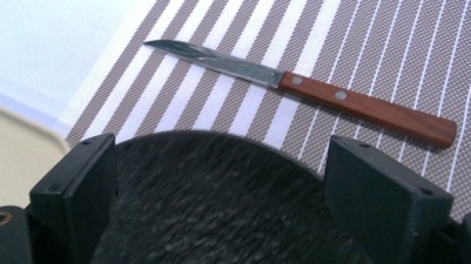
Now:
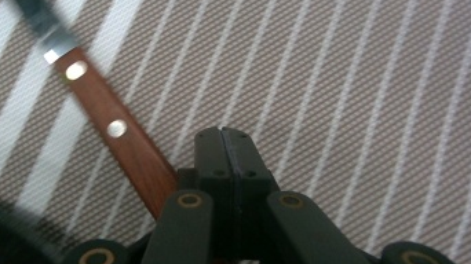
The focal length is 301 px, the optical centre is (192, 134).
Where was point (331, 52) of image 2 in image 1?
[454, 76]
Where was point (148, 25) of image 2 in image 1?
[327, 61]
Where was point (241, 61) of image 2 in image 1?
[392, 81]
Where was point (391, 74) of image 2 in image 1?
out of view
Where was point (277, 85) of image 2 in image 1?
[419, 95]
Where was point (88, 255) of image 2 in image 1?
on the gripper
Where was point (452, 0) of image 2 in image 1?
out of view
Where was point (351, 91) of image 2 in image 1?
out of view
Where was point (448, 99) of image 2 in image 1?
out of view
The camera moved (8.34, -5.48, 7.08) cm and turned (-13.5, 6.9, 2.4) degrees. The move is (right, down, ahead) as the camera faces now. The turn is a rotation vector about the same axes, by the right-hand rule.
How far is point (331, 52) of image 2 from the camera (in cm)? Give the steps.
Match in image 1: (454, 76)
Lens distortion: small
Corrected for the turn = (454, 76) rotated by (13.5, -6.9, -2.4) degrees = (409, -4)
Disparity in x = 409 - 331 = 78 px
Pixels from centre = 409 - 192 = 217 px
Depth = (focal length × move right - pixels from centre × move ahead) / disparity = (301 × 8.34 - 217 × 7.08) / 78 = (2510.34 - 1536.36) / 78 = 973.98 / 78 = 12.5 cm
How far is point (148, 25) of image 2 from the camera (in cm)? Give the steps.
Match in image 1: (327, 61)
Lens distortion: small
Corrected for the turn = (327, 61) rotated by (13.5, -6.9, -2.4) degrees = (291, -20)
Disparity in x = 291 - 148 = 143 px
Pixels from centre = 291 - 192 = 99 px
Depth = (focal length × move right - pixels from centre × move ahead) / disparity = (301 × 8.34 - 99 × 7.08) / 143 = (2510.34 - 700.92) / 143 = 1809.42 / 143 = 12.7 cm
